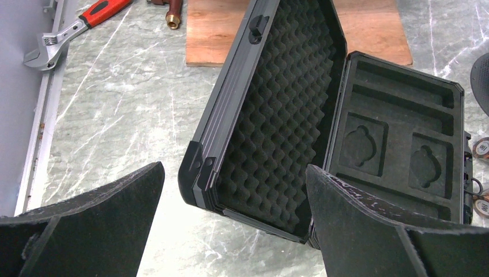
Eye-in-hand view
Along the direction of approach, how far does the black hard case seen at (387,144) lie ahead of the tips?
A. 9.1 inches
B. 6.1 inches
B.
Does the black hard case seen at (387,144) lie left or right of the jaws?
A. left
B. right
B.
